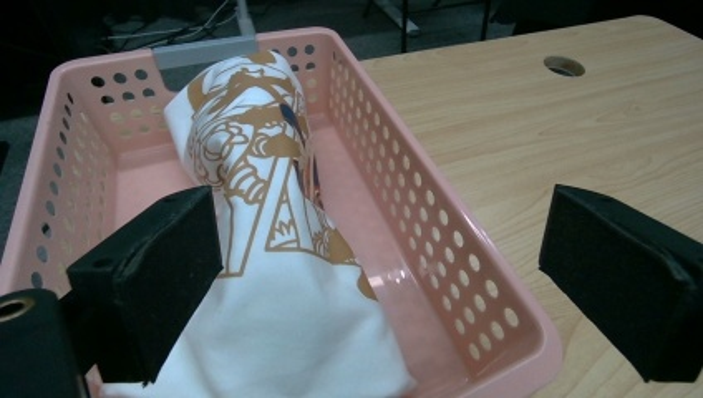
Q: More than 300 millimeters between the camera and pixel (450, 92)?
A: yes
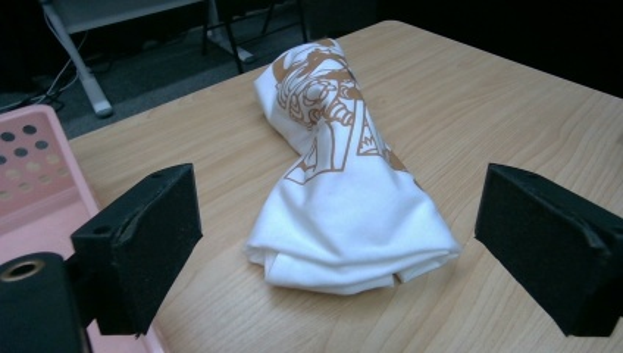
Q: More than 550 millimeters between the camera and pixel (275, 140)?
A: no
